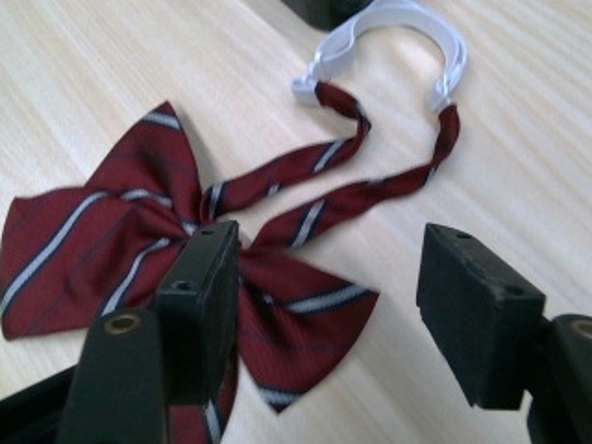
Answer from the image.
Measured from the camera, the point at (178, 108) is 18.3 centimeters away.
Along the camera's viewing axis, the white plastic clasp at (441, 93) is 16.9 centimeters out.
The distance between the lens and the point at (89, 156) is 18.0 centimeters.
The estimated depth of the point at (313, 237) from the camera is 15.9 centimeters.
